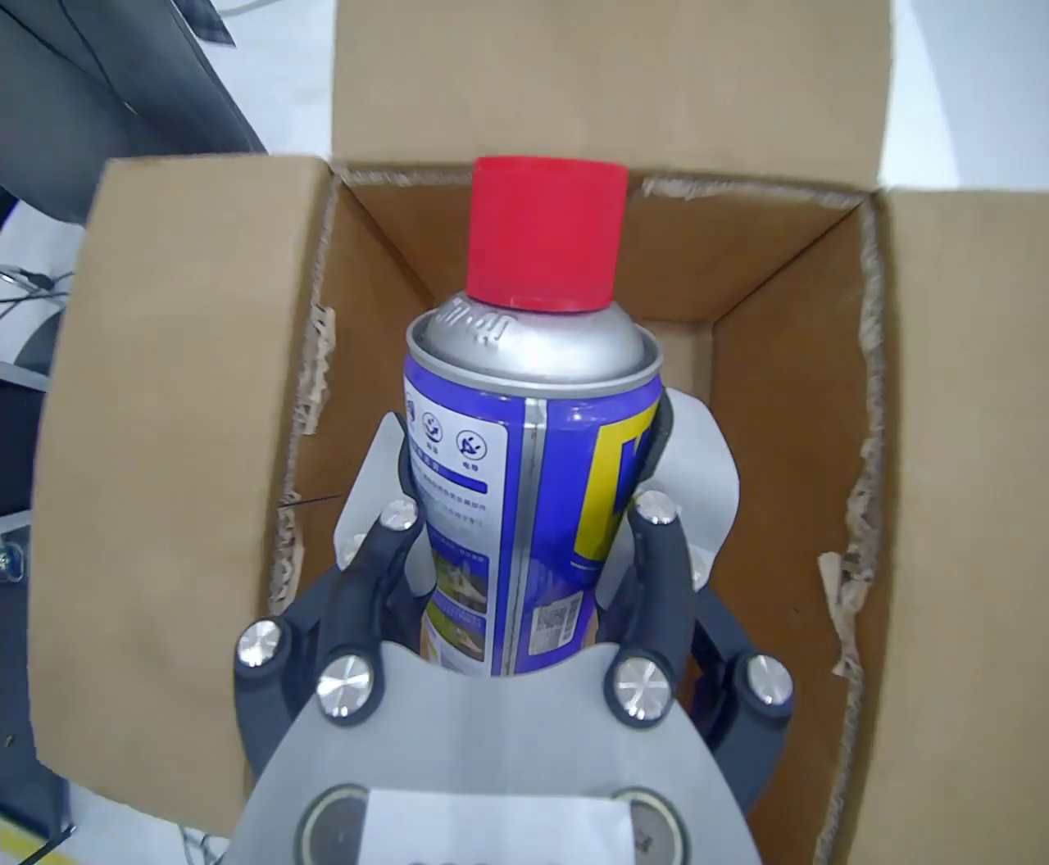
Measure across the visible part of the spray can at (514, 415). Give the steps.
Real size ≈ 6.6 cm
Endpoints: (408, 424), (670, 404)
Size in the image = √((670 − 408)² + (424 − 404)²) = 263 px
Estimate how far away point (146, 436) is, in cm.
15.8
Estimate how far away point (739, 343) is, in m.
0.244
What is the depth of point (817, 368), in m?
0.164
